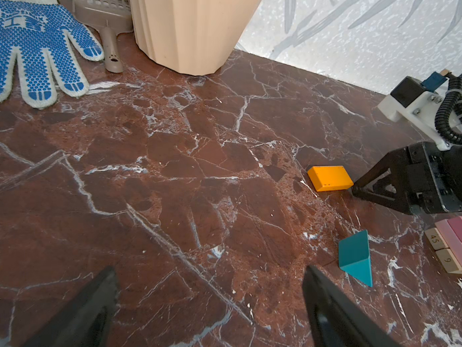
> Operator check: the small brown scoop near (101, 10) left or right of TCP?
Left, that's it.
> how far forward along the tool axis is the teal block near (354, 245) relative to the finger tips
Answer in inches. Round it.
Roughly 4 in ahead of the tips.
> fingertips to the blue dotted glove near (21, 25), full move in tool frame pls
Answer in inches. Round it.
Shift 9 in left, 4 in up and 10 in forward.
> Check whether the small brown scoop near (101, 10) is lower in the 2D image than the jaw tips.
No.
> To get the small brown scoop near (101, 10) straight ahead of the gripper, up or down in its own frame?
To aim directly at the small brown scoop near (101, 10), the end effector must shift, in its own frame, up.
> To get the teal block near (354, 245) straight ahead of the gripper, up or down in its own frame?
In the tool frame, pointing straight at the teal block near (354, 245) requires the gripper to move down.
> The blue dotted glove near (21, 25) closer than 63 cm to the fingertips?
Yes
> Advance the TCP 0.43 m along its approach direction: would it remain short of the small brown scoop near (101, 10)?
No
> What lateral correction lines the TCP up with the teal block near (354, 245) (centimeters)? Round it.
That's 15 cm right.
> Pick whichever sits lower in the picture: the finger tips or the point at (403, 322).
The point at (403, 322) is lower in the picture.
